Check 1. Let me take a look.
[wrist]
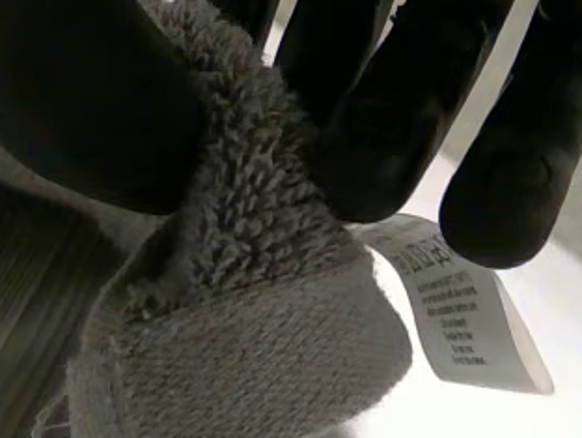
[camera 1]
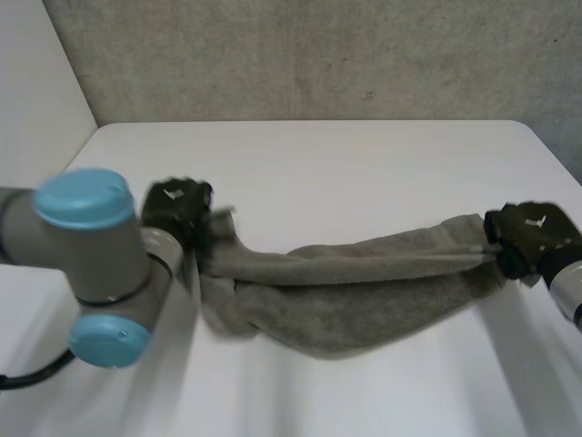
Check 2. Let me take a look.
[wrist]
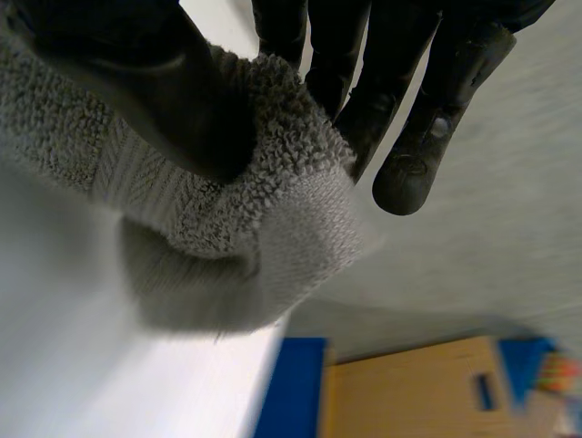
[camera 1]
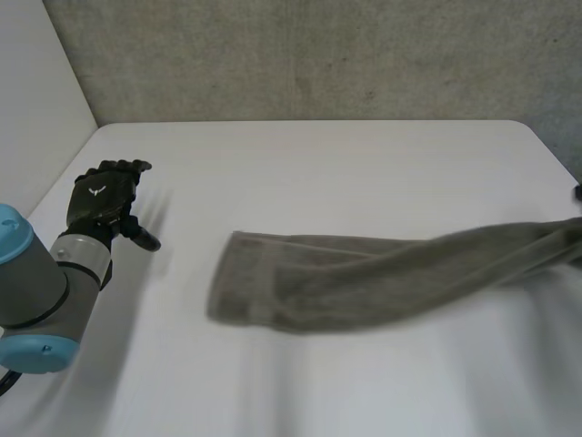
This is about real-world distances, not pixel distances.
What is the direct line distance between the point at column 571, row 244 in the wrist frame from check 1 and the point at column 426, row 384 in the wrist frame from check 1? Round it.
Roughly 42 centimetres in a straight line.
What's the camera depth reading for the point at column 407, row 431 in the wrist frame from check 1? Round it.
28 centimetres.
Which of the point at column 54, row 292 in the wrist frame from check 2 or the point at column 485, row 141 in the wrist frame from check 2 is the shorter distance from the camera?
The closer one is the point at column 54, row 292 in the wrist frame from check 2.
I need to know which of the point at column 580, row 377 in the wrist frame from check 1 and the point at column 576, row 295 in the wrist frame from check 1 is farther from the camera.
The point at column 576, row 295 in the wrist frame from check 1 is further.
